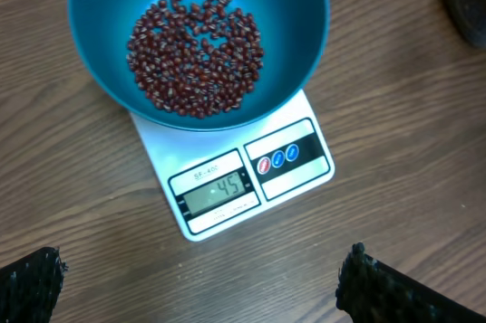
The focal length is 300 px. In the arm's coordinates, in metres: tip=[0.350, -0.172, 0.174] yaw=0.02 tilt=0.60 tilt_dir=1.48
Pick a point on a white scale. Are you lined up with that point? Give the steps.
White scale: pixel (232, 172)
Going straight down, the gripper lands at: (190, 225)
Gap right in the image ~ 0.036 m
Gap up in the image ~ 0.046 m
Image right, in the arm's axes = (cos(yaw), sin(yaw)) = (cos(0.02), sin(0.02)) = (1.000, 0.020)
Image up, in the arm's axes = (-sin(yaw), cos(yaw)) = (-0.020, 1.000)
Move = gap right * image right + gap up * image up = 0.036 * (1.000, 0.020) + 0.046 * (-0.020, 1.000) = (0.035, 0.047) m
New position = tip + move = (0.350, -0.172) + (0.035, 0.047) = (0.385, -0.125) m
Distance to move = sqrt(0.035**2 + 0.047**2) = 0.059 m
Lined up (within 0.02 m)? 0.059 >= 0.02, so no
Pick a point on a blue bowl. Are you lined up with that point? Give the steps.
Blue bowl: pixel (292, 18)
Going straight down, the gripper lands at: (190, 225)
Gap right in the image ~ 0.075 m
Gap up in the image ~ 0.163 m
Image right, in the arm's axes = (cos(yaw), sin(yaw)) = (cos(0.02), sin(0.02)) = (1.000, 0.020)
Image up, in the arm's axes = (-sin(yaw), cos(yaw)) = (-0.020, 1.000)
Move = gap right * image right + gap up * image up = 0.075 * (1.000, 0.020) + 0.163 * (-0.020, 1.000) = (0.072, 0.165) m
New position = tip + move = (0.350, -0.172) + (0.072, 0.165) = (0.422, -0.007) m
Distance to move = sqrt(0.072**2 + 0.165**2) = 0.180 m
Lined up (within 0.02 m)? 0.180 >= 0.02, so no
